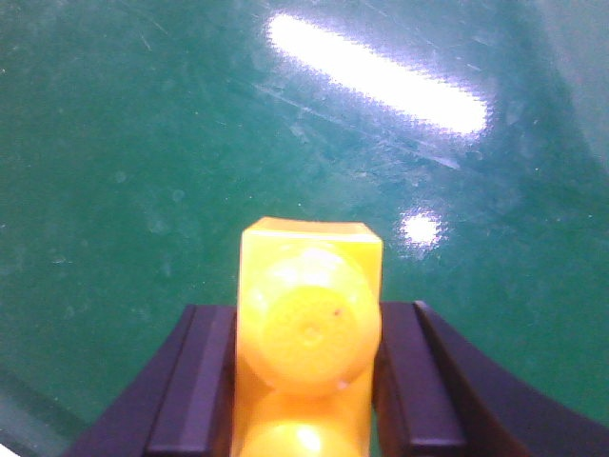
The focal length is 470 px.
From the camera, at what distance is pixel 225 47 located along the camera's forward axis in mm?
348

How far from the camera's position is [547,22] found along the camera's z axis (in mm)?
364

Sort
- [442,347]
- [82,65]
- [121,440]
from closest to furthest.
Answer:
[121,440], [442,347], [82,65]

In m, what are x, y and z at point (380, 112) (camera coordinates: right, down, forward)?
(0.056, -0.070, 0.334)

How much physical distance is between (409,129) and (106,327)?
0.777 feet

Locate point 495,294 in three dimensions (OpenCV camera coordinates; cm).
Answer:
(12.2, 5.2, 30.0)

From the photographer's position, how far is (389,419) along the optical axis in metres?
0.090

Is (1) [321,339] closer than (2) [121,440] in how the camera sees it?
No

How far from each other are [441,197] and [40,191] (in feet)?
0.870

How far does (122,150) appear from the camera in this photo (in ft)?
1.061

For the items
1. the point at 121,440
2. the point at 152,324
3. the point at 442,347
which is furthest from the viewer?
the point at 152,324

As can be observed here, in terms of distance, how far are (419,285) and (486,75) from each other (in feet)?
0.536

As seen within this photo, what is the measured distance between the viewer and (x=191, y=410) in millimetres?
82

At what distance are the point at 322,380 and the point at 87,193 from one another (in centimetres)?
26.7

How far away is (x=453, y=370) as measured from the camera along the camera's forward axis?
3.46 inches

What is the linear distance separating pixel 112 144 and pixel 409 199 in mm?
205

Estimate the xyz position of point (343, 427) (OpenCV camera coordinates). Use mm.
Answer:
(9, 47, 104)

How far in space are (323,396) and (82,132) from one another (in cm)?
28.9

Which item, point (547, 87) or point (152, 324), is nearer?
point (152, 324)

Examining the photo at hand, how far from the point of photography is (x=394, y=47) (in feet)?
1.149

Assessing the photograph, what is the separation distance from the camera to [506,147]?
0.328 metres

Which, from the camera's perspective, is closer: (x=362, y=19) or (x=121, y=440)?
(x=121, y=440)

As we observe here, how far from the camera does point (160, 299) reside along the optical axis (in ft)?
0.973
